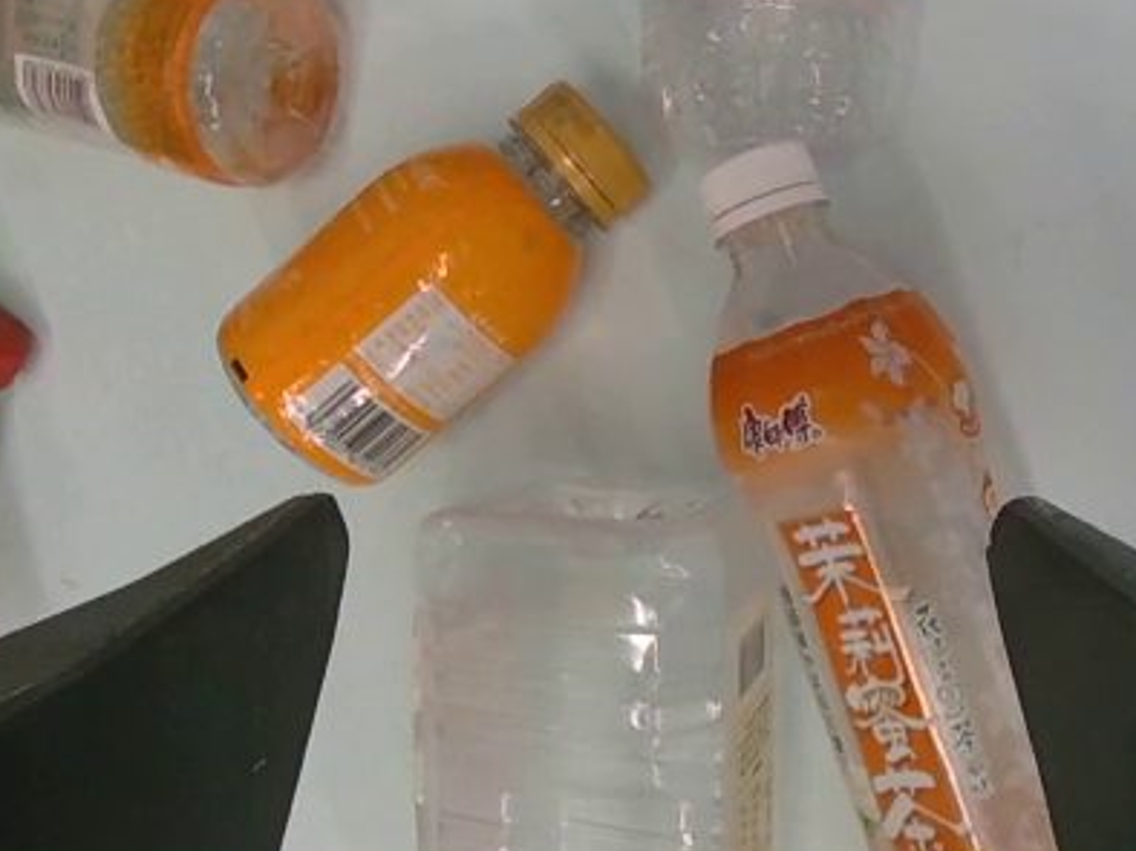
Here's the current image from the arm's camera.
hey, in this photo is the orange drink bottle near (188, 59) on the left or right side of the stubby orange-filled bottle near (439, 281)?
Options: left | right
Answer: left
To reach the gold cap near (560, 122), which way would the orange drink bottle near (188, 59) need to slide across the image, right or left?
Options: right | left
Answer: right
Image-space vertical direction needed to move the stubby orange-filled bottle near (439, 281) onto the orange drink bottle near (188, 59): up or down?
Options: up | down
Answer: up
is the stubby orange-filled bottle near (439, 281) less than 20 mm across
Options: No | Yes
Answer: No
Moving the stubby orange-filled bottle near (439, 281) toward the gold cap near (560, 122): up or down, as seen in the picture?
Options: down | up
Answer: up
